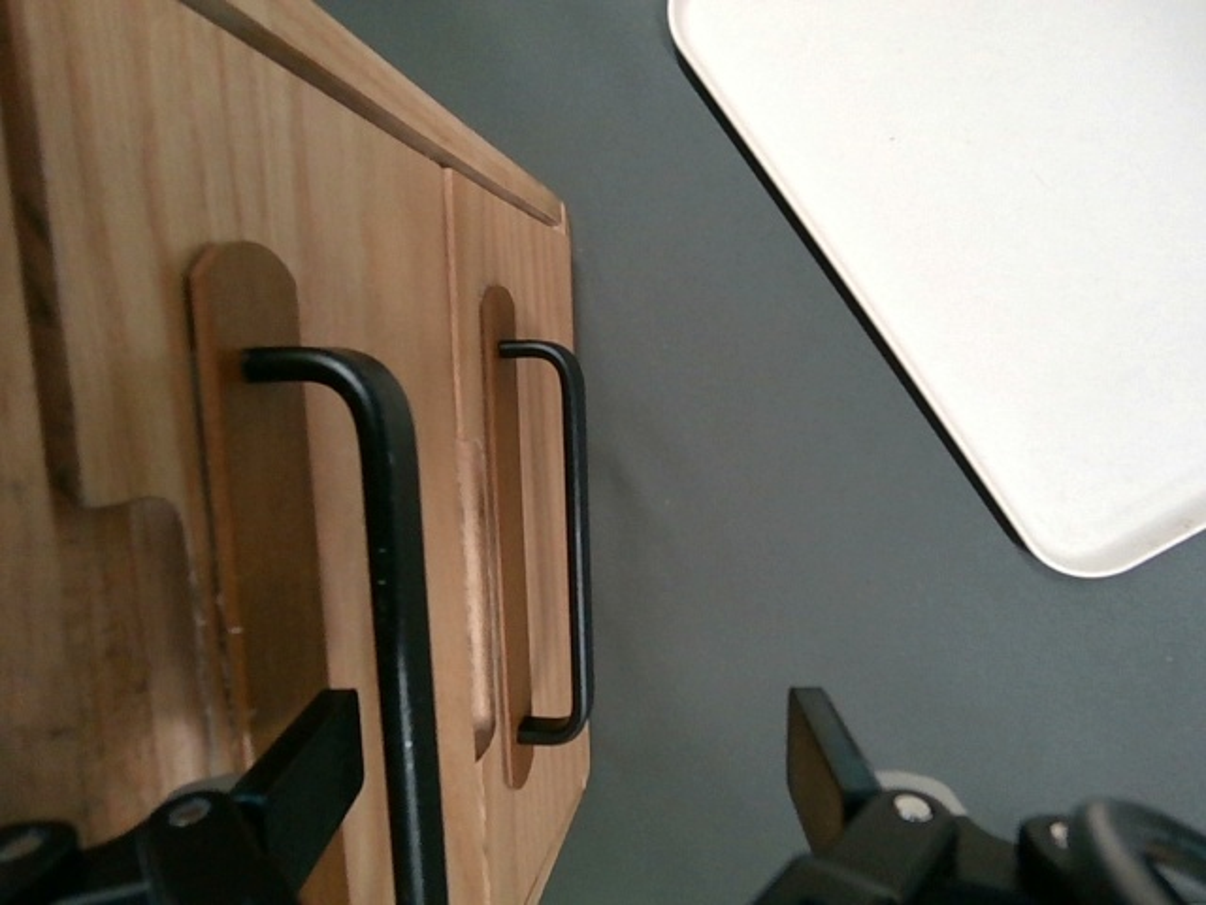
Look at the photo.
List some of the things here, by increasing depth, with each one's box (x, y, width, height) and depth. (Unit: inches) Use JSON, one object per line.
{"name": "wooden cabinet", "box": [0, 0, 588, 903], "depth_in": 4.9}
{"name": "white tray", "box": [669, 0, 537, 577], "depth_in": 14.2}

